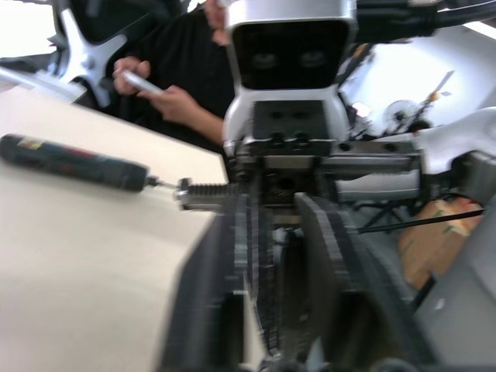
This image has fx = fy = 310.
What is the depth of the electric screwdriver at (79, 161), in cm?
38.2
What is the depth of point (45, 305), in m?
0.239
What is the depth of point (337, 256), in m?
0.069
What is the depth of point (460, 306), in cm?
25.4
